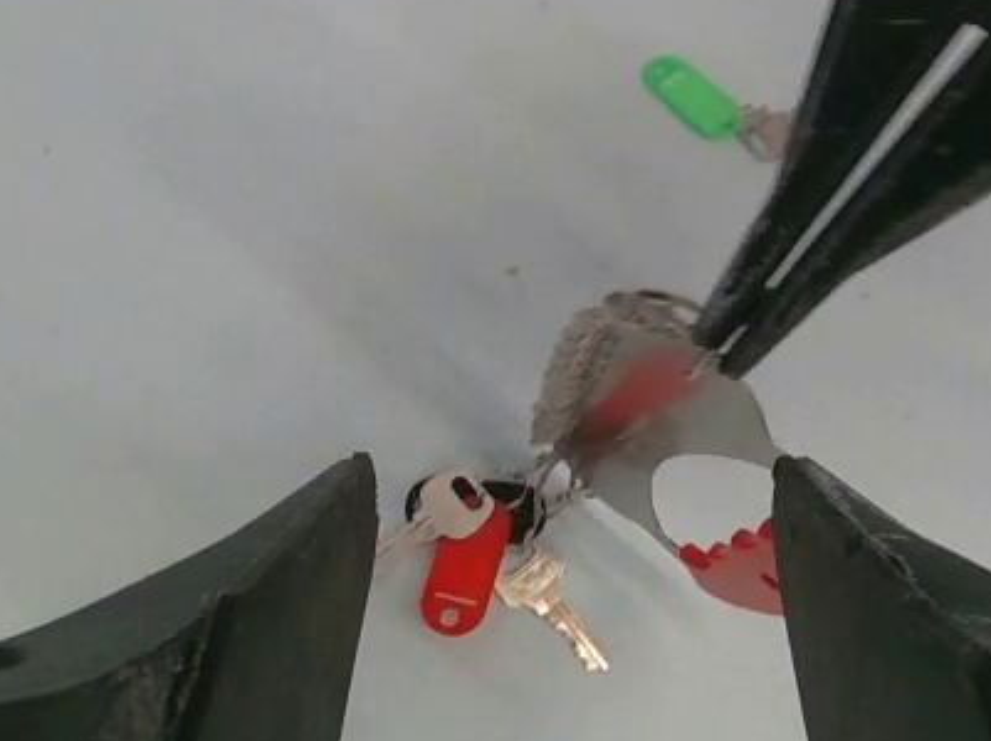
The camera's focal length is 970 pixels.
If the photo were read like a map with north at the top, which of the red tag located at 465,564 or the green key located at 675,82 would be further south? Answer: the red tag
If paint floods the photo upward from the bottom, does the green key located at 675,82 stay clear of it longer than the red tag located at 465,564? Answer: yes
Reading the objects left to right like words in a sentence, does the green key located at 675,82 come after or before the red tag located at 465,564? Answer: after
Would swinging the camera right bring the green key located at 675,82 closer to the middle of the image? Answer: yes
